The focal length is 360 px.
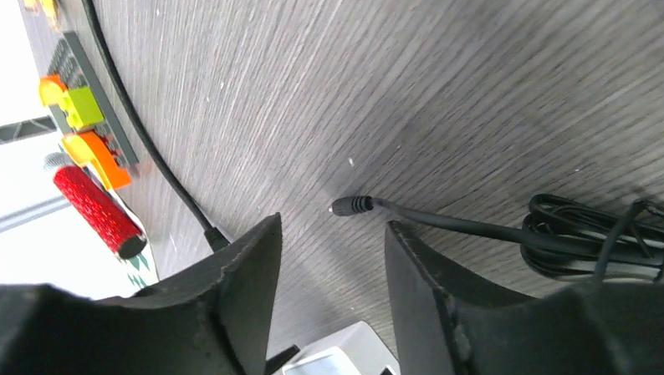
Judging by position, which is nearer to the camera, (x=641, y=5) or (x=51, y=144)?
(x=641, y=5)

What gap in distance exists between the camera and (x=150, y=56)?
0.24 metres

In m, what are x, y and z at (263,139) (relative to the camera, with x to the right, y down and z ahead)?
(-0.036, -0.025, 0.189)

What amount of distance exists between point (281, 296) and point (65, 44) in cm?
29.7

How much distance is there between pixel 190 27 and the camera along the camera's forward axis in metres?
0.19

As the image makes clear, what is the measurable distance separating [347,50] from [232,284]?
3.51 inches

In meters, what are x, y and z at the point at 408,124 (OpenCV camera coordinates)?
(0.027, -0.022, 0.125)

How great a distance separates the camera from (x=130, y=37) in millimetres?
250

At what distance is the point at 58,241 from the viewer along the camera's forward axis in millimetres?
763

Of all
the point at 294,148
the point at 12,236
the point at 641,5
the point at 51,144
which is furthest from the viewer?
the point at 12,236

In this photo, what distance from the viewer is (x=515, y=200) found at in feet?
0.36

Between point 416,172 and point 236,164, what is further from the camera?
point 236,164

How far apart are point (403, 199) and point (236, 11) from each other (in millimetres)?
112

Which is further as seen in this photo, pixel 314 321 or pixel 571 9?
pixel 314 321

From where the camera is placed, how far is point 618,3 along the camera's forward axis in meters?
0.08

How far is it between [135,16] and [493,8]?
22.7 centimetres

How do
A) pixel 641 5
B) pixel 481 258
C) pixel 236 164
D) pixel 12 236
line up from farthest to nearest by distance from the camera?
1. pixel 12 236
2. pixel 236 164
3. pixel 481 258
4. pixel 641 5

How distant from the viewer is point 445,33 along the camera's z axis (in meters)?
0.10

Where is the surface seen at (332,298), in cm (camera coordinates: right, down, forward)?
(0.0, 6.5, 21.1)

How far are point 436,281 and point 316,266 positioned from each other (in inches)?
5.19

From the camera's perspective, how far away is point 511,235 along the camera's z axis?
107 millimetres

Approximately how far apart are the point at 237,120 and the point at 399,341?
14.0 centimetres

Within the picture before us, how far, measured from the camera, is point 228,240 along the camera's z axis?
26.7cm
